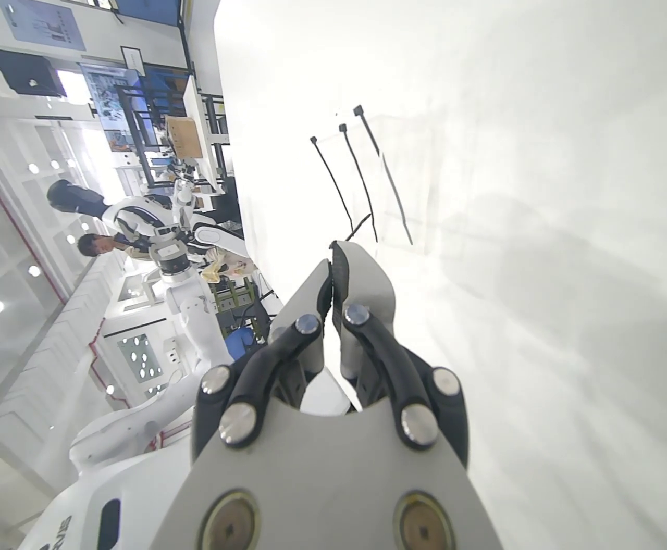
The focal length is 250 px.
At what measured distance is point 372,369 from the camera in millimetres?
77

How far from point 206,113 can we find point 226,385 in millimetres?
2748

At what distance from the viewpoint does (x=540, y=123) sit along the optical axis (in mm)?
104

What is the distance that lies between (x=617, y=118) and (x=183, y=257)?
694 millimetres

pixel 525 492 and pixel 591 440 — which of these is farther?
pixel 525 492

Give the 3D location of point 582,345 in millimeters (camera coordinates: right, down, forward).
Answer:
(112, 37, 108)

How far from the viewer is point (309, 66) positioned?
9.38 inches

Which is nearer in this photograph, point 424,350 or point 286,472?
point 286,472

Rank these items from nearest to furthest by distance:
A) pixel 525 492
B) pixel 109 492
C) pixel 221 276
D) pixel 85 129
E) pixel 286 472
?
pixel 286 472 < pixel 525 492 < pixel 109 492 < pixel 221 276 < pixel 85 129

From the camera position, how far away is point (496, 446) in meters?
0.15

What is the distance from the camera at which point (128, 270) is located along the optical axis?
5.32 meters

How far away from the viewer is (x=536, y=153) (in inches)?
4.24

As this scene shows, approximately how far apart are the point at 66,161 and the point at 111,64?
1.79 meters

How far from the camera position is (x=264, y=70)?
13.28 inches

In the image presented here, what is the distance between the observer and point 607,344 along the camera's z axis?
0.331 feet

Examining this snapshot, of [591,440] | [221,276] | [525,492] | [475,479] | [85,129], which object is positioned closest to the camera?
[591,440]

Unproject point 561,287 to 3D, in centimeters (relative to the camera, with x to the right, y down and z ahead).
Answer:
(10.4, 1.1, 11.0)

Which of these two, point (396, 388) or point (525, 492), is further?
point (525, 492)

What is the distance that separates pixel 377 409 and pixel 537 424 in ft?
0.43

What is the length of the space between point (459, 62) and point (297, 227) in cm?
27.9

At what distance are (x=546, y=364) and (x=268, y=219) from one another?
470 mm

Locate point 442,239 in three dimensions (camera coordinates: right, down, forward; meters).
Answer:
(0.070, -0.017, 0.158)

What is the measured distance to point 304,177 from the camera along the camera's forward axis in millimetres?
309
